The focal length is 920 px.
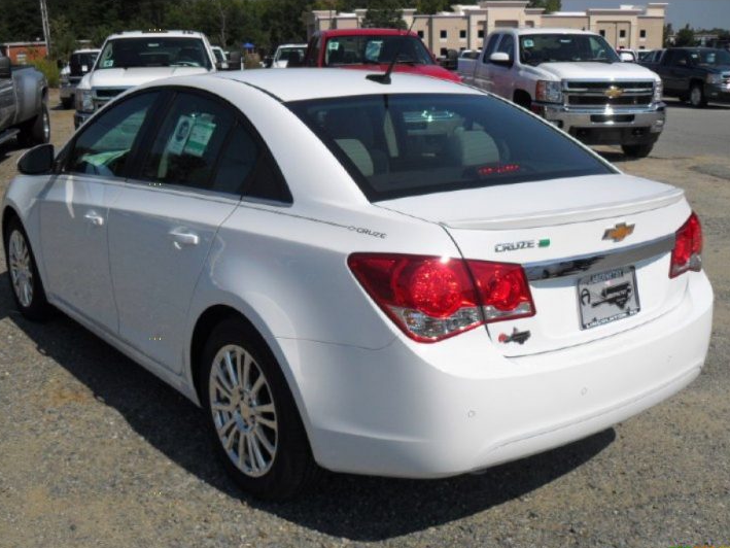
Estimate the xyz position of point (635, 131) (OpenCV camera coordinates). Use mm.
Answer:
(4260, -2243, 14477)

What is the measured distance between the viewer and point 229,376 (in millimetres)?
3667

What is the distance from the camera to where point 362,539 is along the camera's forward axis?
3.43m

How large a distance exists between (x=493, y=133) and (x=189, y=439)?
199cm

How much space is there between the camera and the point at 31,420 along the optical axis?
448 cm

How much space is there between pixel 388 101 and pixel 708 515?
2161 millimetres

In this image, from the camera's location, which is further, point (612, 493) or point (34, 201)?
point (34, 201)

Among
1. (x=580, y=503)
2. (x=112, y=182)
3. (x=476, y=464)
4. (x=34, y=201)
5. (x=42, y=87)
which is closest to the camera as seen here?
(x=476, y=464)

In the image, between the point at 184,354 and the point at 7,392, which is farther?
the point at 7,392

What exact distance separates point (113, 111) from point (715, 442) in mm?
3443

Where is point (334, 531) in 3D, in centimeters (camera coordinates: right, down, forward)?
(-12, 98, 348)

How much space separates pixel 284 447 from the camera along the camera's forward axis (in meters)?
3.40

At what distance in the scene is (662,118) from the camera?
571 inches

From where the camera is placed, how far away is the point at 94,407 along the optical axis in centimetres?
466

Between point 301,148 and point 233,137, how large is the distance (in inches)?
18.5

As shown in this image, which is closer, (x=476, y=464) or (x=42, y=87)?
(x=476, y=464)

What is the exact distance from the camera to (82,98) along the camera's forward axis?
12.9 metres

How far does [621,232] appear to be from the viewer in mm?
3349

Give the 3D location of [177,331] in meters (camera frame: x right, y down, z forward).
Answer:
(-0.81, 0.25, 3.97)

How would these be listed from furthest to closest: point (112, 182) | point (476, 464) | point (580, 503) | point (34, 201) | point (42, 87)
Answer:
point (42, 87) > point (34, 201) > point (112, 182) > point (580, 503) > point (476, 464)

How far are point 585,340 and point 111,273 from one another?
94.0 inches

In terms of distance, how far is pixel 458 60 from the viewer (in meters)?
17.9

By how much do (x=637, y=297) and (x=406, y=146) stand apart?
1103 millimetres
